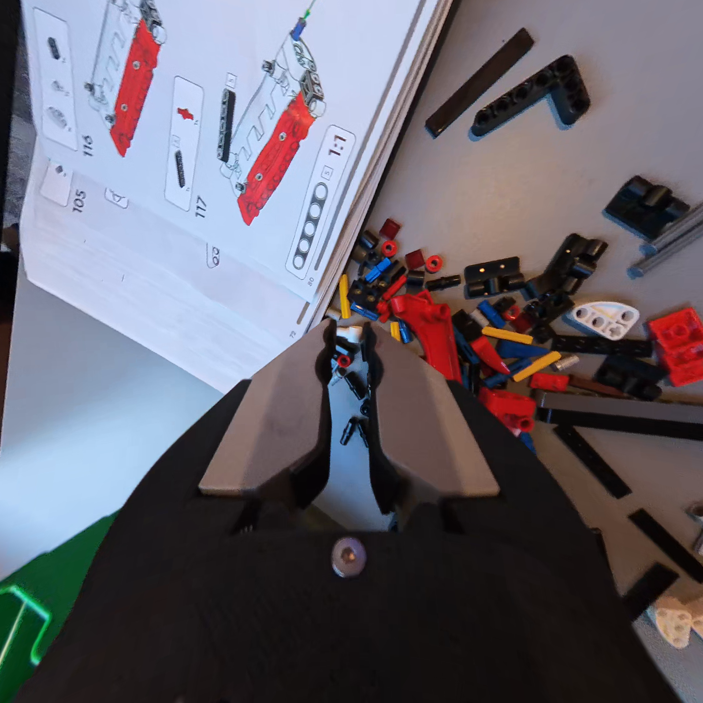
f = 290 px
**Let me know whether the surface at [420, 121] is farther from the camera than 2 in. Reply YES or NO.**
YES

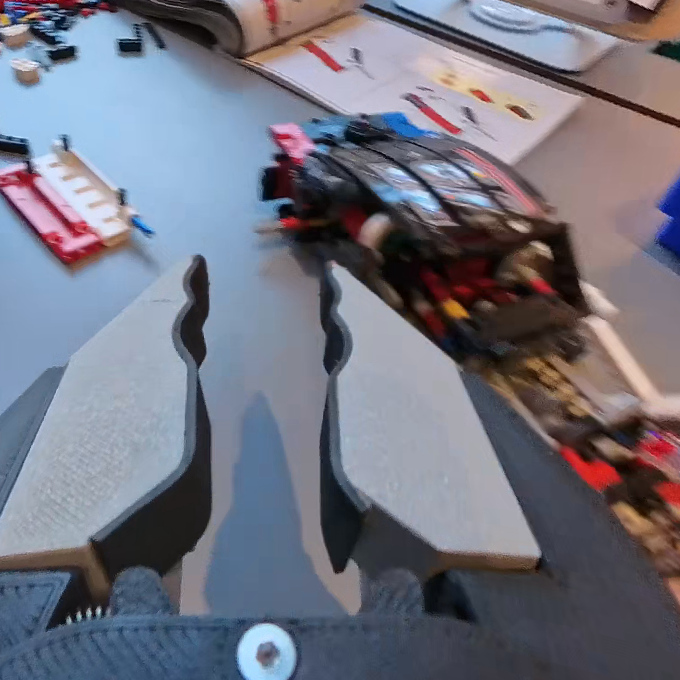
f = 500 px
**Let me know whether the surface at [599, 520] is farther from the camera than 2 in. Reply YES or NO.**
YES

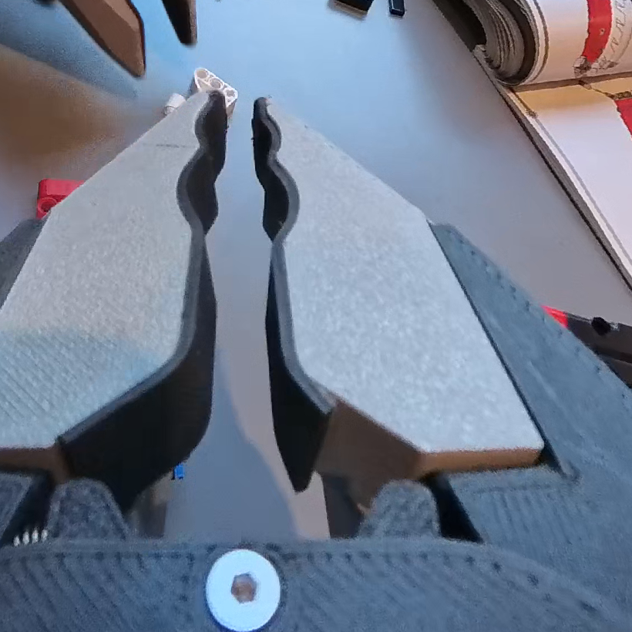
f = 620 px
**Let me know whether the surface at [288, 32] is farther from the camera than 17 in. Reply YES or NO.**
NO

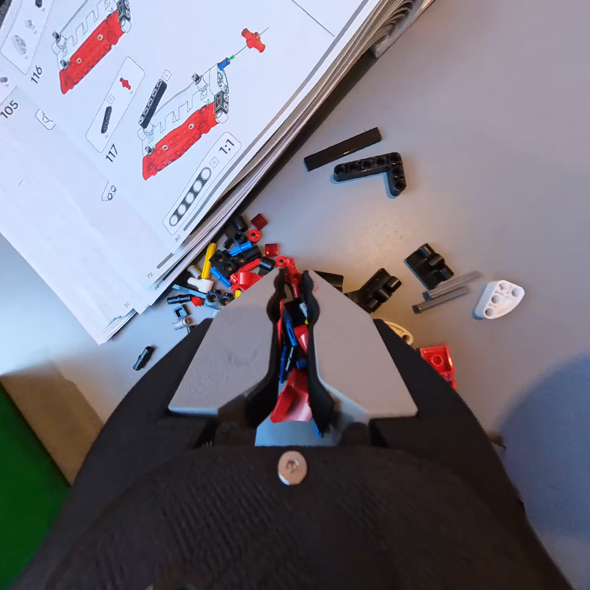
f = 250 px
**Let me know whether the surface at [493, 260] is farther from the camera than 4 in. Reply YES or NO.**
YES

